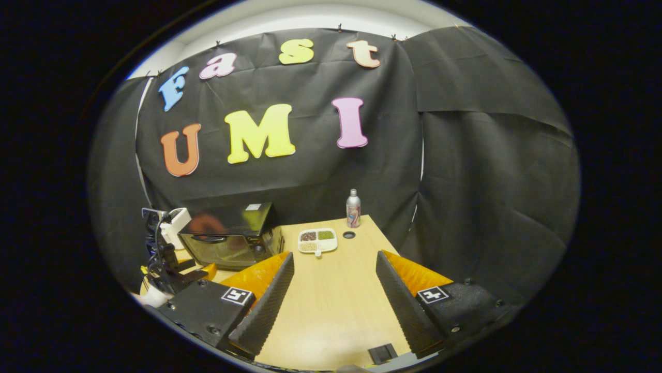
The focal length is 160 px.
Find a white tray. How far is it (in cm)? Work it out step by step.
Pixel: (311, 246)
Opposite edges: (297, 245), (337, 241)
Apparent span = √((337 - 297)² + (245 - 241)²) = 40 px
Real span ≈ 15.9 cm
Distance from the camera = focal length · real span / apparent span = 160 · 15.9 / 40 = 63.6 cm
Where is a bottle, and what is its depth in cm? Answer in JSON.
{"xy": [352, 205], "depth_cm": 69.7}
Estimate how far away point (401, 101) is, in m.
0.73
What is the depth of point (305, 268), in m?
0.51
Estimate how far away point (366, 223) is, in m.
0.76
